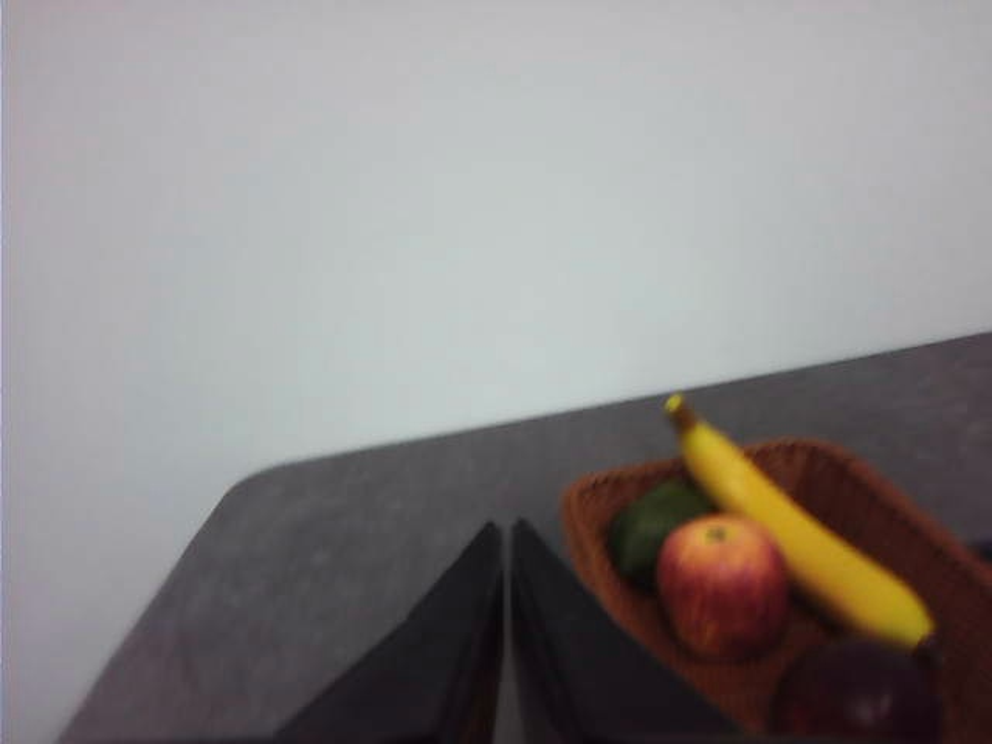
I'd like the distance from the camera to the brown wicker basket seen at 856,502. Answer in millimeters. 432
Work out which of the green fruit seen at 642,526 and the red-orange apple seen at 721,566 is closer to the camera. red-orange apple
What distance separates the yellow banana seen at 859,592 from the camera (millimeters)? 358
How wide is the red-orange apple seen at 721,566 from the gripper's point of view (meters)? 0.06
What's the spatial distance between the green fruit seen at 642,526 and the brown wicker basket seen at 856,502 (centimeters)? 13
